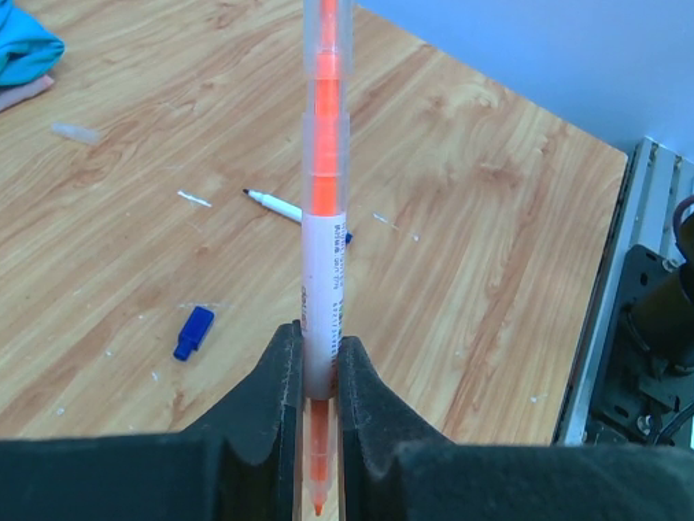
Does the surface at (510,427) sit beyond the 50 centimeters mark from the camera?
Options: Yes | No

No

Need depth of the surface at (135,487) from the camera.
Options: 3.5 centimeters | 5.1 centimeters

3.5 centimeters

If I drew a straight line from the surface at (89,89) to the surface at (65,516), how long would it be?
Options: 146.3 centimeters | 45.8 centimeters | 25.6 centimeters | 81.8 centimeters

45.8 centimeters

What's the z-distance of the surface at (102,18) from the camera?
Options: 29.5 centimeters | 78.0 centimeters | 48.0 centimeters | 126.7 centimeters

48.0 centimeters

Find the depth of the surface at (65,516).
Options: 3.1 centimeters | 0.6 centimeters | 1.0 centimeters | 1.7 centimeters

3.1 centimeters

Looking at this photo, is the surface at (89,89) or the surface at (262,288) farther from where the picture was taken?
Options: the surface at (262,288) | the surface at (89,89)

the surface at (89,89)

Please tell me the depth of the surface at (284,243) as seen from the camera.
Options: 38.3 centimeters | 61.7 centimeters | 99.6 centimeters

38.3 centimeters

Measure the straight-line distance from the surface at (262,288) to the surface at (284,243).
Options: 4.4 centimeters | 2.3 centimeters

4.4 centimeters

